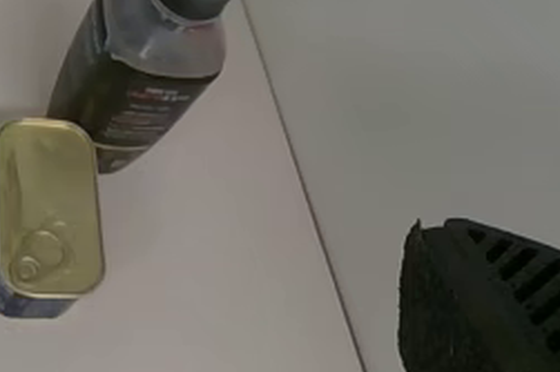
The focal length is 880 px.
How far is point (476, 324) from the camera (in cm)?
9.0
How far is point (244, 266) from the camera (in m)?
0.546
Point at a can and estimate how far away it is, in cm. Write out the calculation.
Pixel: (43, 257)
Endpoints: (38, 118), (45, 316)
Apparent size = sqrt((45 - 38)**2 + (316 - 118)**2) = 198 px
Physical size ~ 10.6 cm
Depth = focal length * physical size / apparent size = 880 * 10.6 / 198 = 47.1 cm
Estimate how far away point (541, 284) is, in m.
0.097
